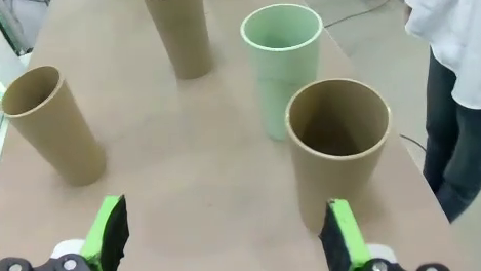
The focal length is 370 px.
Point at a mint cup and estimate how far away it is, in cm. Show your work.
Location: (281, 34)
Opposite edges: (255, 78), (318, 62)
Apparent size = sqrt((318 - 255)**2 + (78 - 62)**2) = 65 px
Actual size ~ 7.1 cm
Distance from the camera = focal length * actual size / apparent size = 370 * 7.1 / 65 = 40.4 cm
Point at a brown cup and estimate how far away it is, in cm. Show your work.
Location: (188, 13)
Opposite edges: (159, 34), (205, 15)
Apparent size = sqrt((205 - 159)**2 + (34 - 15)**2) = 50 px
Actual size ~ 7.3 cm
Distance from the camera = focal length * actual size / apparent size = 370 * 7.3 / 50 = 54.0 cm
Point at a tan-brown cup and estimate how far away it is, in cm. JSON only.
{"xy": [49, 108], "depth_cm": 38.1}
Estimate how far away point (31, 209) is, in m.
0.471
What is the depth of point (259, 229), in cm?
38.9
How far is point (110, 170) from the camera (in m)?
0.495
